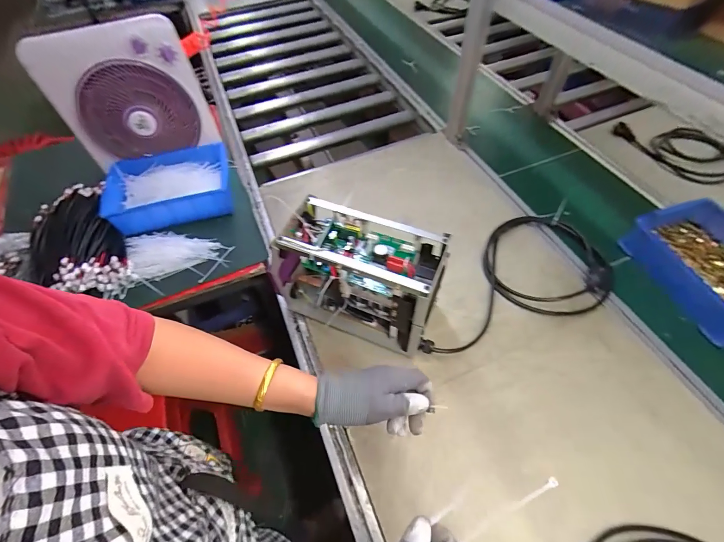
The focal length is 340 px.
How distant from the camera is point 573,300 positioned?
2.269 feet

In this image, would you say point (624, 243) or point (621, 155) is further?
point (621, 155)

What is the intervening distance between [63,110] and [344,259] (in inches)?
31.02

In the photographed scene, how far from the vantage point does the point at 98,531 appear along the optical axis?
0.214 meters

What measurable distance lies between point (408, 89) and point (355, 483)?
1.223m

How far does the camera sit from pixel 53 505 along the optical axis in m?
0.190

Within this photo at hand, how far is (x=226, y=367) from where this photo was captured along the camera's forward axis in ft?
1.236

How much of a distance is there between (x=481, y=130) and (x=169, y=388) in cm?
106.2

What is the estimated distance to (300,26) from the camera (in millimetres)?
1746

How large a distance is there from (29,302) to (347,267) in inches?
14.06

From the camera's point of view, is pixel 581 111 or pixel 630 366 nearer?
pixel 630 366

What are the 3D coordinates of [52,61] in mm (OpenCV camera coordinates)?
(-658, -446, 717)

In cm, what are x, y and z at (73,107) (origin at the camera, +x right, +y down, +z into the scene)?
(-66.8, -37.8, 78.2)

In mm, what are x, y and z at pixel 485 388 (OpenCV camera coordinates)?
(236, 226, 647)

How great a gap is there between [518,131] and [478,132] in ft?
0.695

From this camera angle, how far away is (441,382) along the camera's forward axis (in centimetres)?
64.9

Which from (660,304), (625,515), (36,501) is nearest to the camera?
(36,501)

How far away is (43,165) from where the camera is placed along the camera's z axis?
1.202 metres

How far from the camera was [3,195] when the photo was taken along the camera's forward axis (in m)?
0.974

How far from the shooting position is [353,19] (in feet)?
5.612

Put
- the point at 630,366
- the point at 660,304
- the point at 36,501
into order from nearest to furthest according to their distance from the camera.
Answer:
1. the point at 36,501
2. the point at 630,366
3. the point at 660,304

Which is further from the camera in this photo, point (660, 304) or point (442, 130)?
point (442, 130)

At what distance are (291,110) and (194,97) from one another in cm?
60.6
